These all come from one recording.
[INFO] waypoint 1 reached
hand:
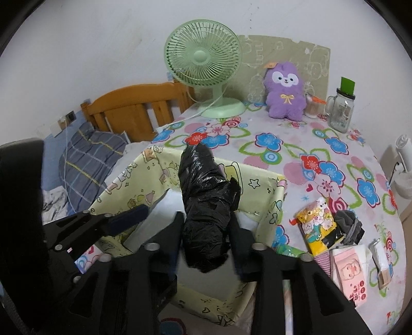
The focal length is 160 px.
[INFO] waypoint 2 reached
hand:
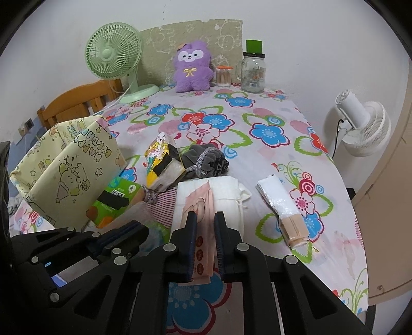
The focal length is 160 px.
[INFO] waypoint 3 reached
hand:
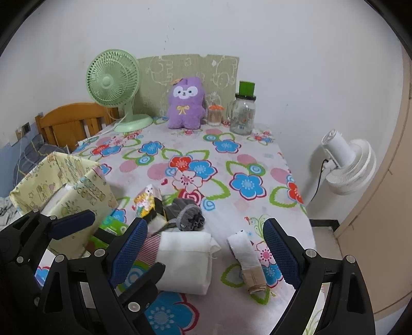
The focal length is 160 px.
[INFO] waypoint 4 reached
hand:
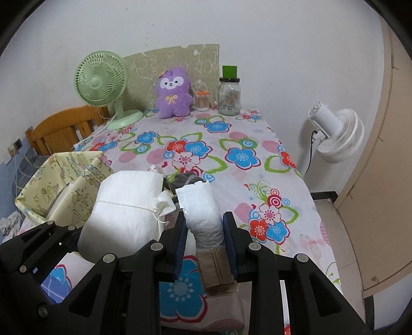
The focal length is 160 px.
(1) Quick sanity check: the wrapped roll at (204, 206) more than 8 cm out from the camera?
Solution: Yes.
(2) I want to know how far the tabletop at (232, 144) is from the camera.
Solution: 39.2 cm.
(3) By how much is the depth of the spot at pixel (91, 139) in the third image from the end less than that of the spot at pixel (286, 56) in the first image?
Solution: 22.9 cm.
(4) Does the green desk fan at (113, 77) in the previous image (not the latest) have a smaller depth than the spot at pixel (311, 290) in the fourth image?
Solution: No.
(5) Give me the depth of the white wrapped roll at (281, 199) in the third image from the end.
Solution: 16.0 cm.
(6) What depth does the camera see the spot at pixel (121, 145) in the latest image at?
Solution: 42.6 cm.
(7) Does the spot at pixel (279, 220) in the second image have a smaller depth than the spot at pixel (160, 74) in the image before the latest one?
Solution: Yes.
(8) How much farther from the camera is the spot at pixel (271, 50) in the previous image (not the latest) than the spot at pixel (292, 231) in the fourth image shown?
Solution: 21.7 cm.
